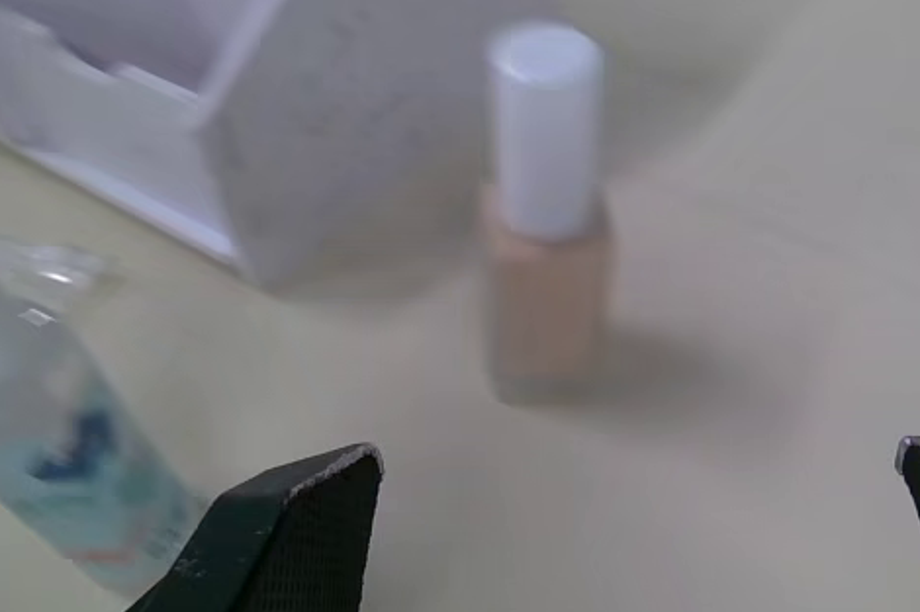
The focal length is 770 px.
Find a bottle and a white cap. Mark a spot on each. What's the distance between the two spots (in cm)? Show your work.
Bottle: at (40, 427), depth ≈ 14.6 cm
White cap: at (545, 65), depth ≈ 16.2 cm
Difference across the image ≈ 12.3 cm
Depth difference = 16.2 - 14.6 = 1.6 cm
Total distance = √(difference across the image² + depth difference²) = √(12.3² + 1.6²) = 12.4 cm
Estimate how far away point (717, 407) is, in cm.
23.3
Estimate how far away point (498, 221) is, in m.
0.197
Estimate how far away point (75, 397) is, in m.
0.153
